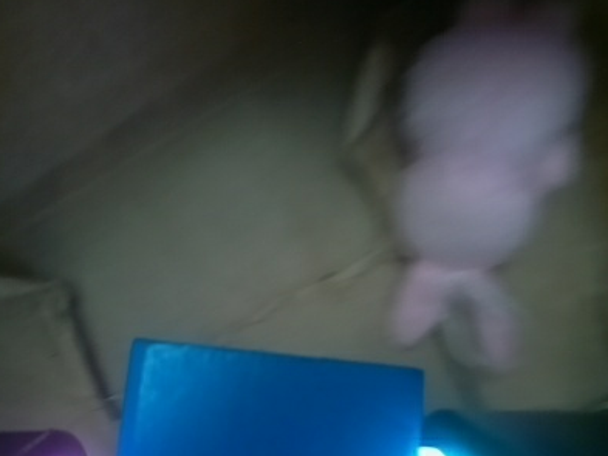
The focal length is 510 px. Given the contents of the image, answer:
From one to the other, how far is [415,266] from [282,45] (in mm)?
84

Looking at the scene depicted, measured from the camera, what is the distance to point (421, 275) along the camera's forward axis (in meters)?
0.164

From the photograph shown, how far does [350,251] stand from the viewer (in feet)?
0.586

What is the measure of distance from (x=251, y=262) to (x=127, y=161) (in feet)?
0.171

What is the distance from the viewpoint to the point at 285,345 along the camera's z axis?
17.0 cm

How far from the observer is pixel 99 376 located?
0.515 ft

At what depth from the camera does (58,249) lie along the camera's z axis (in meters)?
0.156

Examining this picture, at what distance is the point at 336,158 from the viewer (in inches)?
7.13

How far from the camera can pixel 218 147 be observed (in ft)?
0.562

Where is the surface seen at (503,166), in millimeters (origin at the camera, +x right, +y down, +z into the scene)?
(51, -16, 140)

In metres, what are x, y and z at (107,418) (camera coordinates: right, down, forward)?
(-0.064, 0.062, 0.155)

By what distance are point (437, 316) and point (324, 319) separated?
0.036m

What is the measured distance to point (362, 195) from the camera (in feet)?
0.596

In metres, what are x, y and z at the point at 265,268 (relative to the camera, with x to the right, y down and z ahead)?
(-0.013, 0.013, 0.172)

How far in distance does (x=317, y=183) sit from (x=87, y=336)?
93 mm

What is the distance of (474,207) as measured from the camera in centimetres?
14.5

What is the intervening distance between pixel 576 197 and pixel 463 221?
7.3 cm

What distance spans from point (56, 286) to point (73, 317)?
1.2 centimetres
